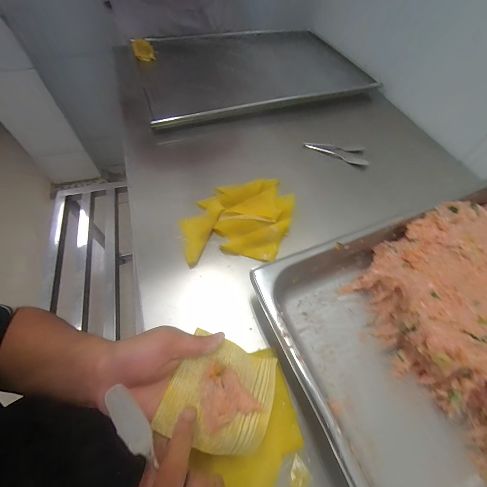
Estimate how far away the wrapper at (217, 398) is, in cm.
22.9
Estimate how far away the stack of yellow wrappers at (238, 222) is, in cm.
40.8
